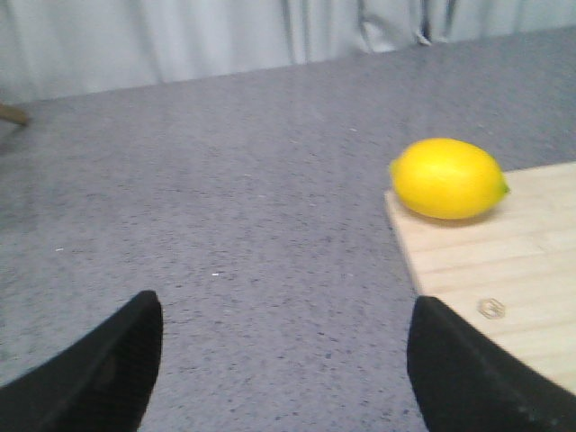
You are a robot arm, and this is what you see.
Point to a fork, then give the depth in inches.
I don't see a fork.
